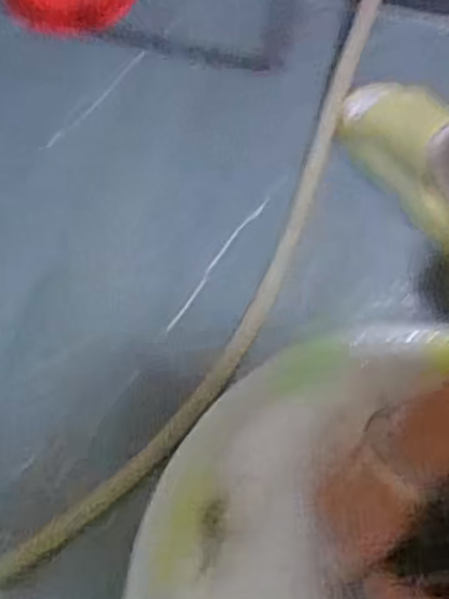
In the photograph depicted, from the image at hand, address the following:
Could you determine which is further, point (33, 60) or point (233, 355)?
point (33, 60)

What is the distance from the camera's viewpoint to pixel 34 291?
0.664 metres

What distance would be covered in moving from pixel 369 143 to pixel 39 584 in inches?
18.18

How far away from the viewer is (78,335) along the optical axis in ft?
2.124

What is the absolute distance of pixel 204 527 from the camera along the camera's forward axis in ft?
1.635

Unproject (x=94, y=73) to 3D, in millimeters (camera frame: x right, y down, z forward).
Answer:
(-142, -250, 798)

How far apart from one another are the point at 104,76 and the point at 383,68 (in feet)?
1.086

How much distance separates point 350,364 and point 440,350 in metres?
0.064

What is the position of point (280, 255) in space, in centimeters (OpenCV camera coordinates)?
(5.3, -4.2, 68.0)

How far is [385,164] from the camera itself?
68.8 centimetres

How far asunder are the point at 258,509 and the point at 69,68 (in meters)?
0.522

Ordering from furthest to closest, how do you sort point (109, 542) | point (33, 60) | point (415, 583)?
point (33, 60) → point (109, 542) → point (415, 583)

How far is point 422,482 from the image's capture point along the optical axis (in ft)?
1.478

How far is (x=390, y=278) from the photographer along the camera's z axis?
670 mm

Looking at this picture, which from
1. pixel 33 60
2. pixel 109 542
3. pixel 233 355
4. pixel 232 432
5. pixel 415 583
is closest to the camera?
pixel 415 583

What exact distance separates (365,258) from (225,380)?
17.8cm

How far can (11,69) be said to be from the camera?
0.767 m

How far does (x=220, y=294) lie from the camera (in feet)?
2.183

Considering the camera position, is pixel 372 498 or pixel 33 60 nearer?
pixel 372 498

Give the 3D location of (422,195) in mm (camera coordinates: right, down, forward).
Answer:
(187, -99, 681)

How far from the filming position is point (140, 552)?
0.488m

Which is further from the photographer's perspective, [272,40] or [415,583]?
[272,40]

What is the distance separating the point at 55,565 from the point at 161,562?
12.0 centimetres
